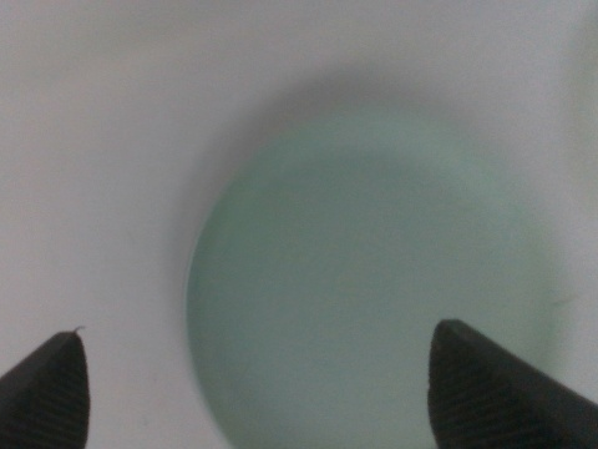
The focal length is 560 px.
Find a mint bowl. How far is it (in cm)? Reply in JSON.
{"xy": [369, 276], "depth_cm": 28.7}
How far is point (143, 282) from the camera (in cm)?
27.2
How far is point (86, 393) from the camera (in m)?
0.118
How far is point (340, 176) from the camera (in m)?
0.293
